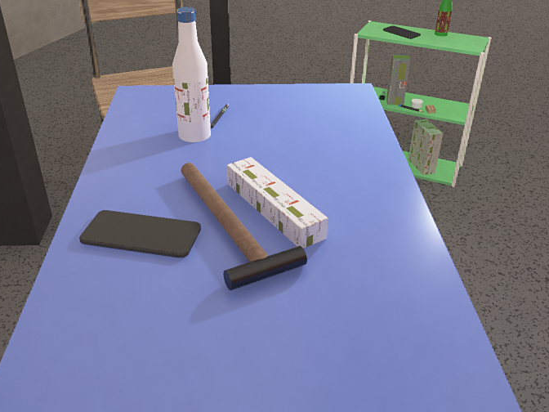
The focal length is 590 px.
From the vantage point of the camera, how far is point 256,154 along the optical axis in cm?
104.3

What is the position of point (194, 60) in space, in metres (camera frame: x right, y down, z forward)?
(-0.135, -0.246, 0.996)

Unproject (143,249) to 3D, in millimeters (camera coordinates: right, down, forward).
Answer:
(-181, 60, 807)

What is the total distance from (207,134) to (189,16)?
21.5 centimetres

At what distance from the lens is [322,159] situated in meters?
1.029

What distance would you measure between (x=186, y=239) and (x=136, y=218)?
0.311 ft

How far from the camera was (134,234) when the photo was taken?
833 millimetres

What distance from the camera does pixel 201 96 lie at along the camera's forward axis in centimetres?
103.3

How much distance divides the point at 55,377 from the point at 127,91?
2.507 ft

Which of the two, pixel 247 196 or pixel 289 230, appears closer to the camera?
pixel 289 230

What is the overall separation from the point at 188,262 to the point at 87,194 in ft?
0.801

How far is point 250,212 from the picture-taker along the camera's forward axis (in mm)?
894

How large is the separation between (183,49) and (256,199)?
300 mm

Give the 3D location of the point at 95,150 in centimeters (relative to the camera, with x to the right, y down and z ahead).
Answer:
(-32.0, -9.9, 104.5)

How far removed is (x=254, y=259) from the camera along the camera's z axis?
0.772 metres

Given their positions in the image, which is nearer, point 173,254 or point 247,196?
point 173,254

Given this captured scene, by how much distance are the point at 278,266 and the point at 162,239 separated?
0.175 metres

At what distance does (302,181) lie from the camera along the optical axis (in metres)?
0.971

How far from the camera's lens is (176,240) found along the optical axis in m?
0.822

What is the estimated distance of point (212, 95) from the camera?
1.247 m
